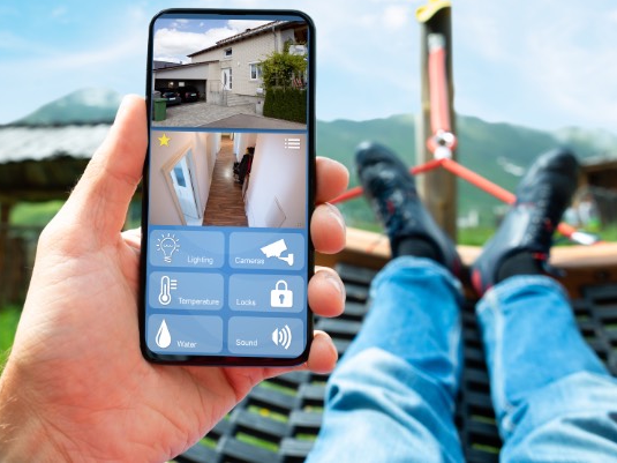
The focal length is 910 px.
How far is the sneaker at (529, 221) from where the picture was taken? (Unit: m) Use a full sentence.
The camera is separated from the sneaker at (529, 221) by 1.460 metres.
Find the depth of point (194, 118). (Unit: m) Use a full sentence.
The z-distance from the camera to point (194, 118) is 0.832 metres.
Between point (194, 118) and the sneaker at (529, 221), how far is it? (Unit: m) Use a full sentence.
A straight line from the sneaker at (529, 221) to point (194, 118) would be 0.786 metres long.
